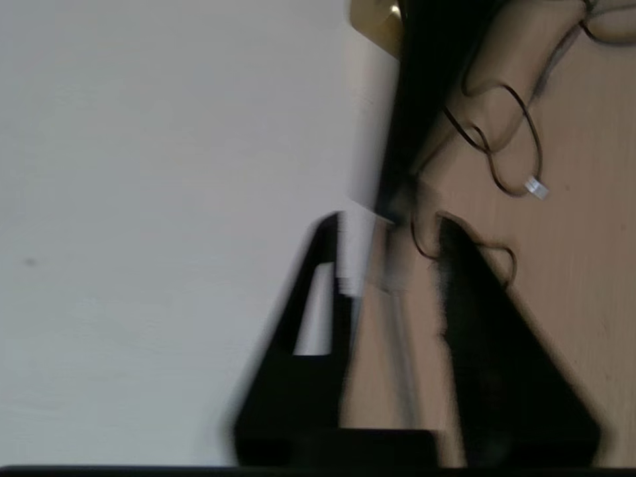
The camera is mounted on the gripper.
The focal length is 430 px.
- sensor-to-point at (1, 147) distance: 37 centimetres
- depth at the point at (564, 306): 34 centimetres
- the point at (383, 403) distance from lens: 48 centimetres
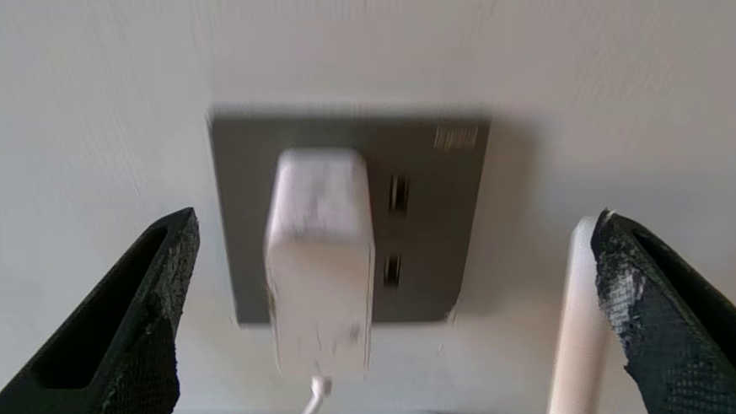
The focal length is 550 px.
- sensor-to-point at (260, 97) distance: 20 centimetres
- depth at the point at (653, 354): 9 centimetres
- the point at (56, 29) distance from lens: 18 centimetres
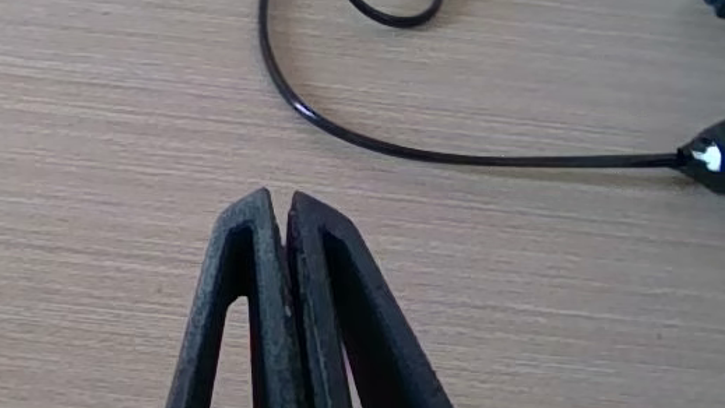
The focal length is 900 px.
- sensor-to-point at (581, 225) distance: 32 centimetres
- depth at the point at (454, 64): 36 centimetres
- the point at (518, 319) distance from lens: 29 centimetres
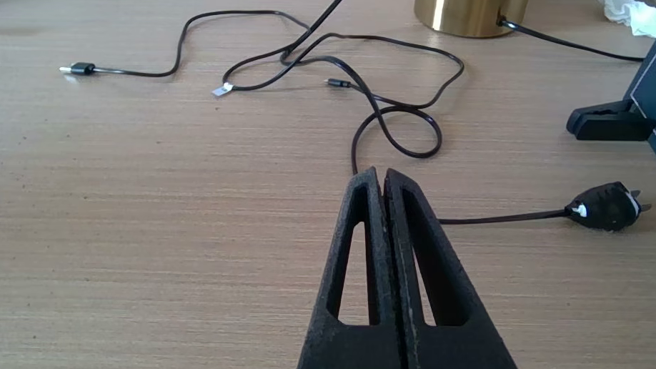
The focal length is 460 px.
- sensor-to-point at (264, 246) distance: 30 centimetres
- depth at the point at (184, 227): 32 centimetres
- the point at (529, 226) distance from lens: 32 centimetres
